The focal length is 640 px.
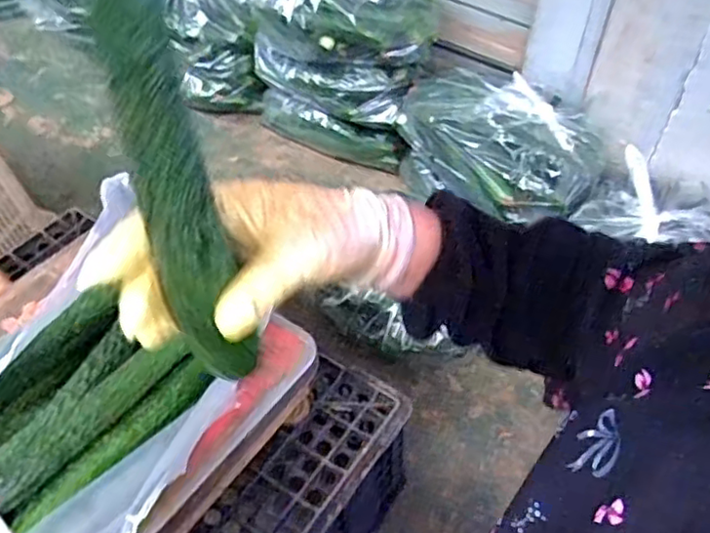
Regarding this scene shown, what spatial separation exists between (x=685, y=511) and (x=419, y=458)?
0.77 metres

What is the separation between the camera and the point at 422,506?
0.88 m

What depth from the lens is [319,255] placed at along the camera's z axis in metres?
0.34

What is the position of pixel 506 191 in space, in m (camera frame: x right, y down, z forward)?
(0.264, -0.129, 1.087)

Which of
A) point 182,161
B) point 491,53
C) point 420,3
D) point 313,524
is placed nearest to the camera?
point 182,161

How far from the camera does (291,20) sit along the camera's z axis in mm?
1163

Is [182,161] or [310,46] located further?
[310,46]

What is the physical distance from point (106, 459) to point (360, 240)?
320 mm

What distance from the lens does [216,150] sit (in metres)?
1.53

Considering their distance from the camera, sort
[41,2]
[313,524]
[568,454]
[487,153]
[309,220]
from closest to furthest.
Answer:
[568,454], [309,220], [313,524], [487,153], [41,2]

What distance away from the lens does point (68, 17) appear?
1.65 m

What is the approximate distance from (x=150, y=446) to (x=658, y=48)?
988 millimetres

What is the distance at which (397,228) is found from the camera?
384mm

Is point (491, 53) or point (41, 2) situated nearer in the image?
point (491, 53)

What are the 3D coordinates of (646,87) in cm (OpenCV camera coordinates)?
(51.1, -31.5, 108.4)

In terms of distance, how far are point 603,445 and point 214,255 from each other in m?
0.20

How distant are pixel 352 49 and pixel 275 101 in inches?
10.23

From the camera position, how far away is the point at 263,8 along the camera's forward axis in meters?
1.21

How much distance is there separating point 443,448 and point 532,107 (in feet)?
1.98

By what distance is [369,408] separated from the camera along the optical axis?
75.0cm

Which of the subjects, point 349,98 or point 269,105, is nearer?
point 349,98

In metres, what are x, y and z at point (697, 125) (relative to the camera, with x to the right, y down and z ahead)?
(0.601, -0.248, 1.072)

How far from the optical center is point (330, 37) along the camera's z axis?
1170 mm
